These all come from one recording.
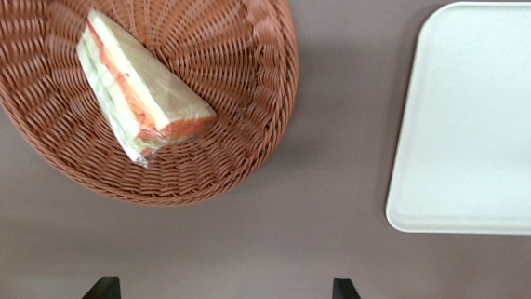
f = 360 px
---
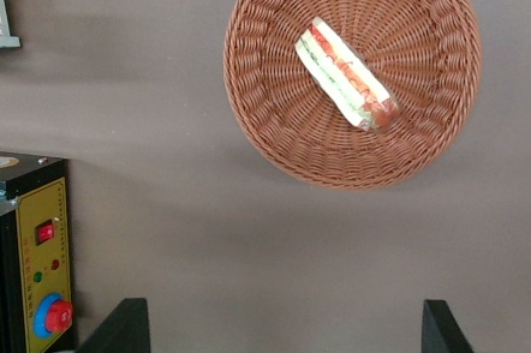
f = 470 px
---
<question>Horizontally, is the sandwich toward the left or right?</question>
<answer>right</answer>
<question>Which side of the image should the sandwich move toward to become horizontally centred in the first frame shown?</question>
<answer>right</answer>
